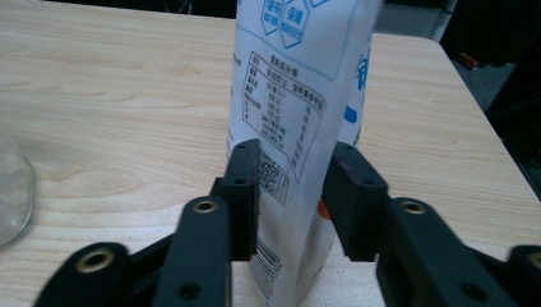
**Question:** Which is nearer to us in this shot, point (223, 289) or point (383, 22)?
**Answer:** point (223, 289)

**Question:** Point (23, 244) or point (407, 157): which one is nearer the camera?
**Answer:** point (23, 244)

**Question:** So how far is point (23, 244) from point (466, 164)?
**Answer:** approximately 12.1 inches

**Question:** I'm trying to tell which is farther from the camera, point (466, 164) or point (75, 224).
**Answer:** point (466, 164)

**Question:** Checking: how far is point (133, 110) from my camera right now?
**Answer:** approximately 10.1 inches

